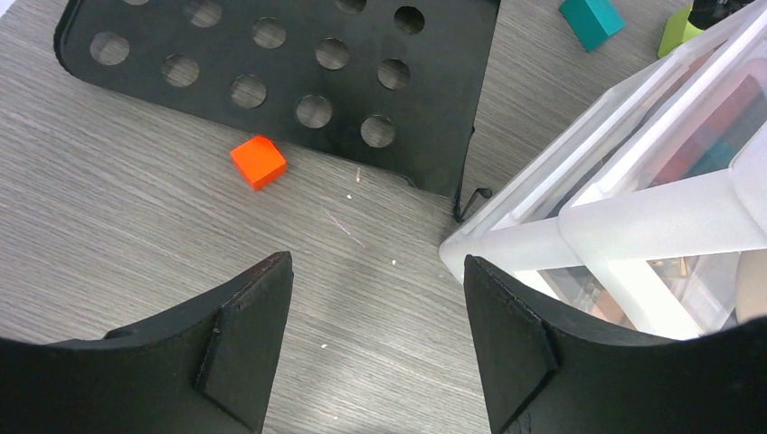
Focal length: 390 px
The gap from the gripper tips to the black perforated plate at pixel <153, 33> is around 22 cm.
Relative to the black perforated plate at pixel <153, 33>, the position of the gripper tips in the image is lower.
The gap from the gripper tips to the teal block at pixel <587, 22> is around 32 cm.
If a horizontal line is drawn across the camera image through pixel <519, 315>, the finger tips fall above it.
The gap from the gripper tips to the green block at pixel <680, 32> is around 39 cm.
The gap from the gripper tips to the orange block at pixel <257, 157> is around 13 cm.
